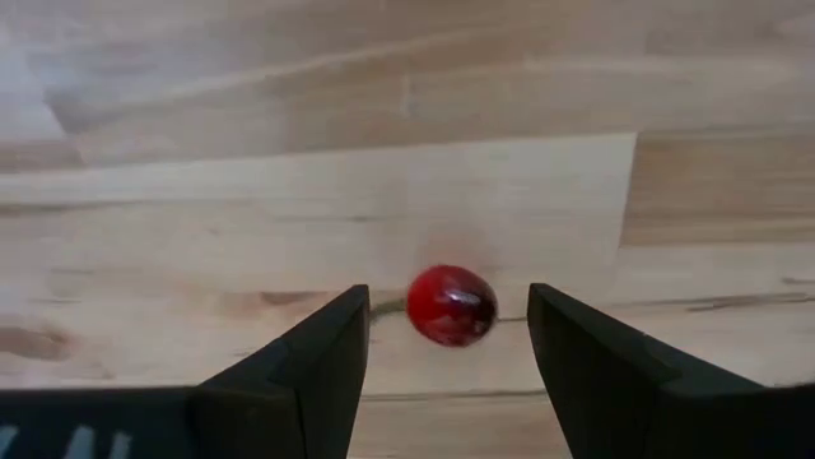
is the dark red cherry thinner than 10 millimeters across
True or false?
False
Tell me the distance between the camera and the dark red cherry.
Around 105 millimeters
